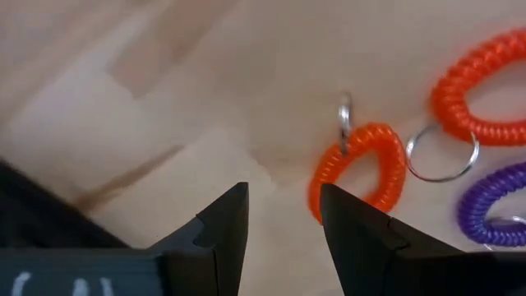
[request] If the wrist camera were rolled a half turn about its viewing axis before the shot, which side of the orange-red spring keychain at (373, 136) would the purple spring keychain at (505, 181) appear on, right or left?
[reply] left
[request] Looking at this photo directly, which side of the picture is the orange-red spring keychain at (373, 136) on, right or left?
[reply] right
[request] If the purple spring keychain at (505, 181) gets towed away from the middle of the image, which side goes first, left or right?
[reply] right
